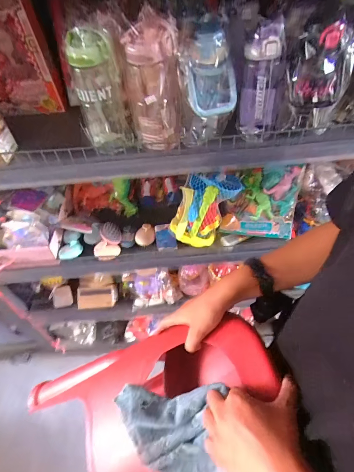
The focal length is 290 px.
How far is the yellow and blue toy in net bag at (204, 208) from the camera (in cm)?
89.7
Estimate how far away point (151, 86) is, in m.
0.543
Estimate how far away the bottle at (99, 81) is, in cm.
60.4
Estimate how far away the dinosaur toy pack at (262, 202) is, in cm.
92.9
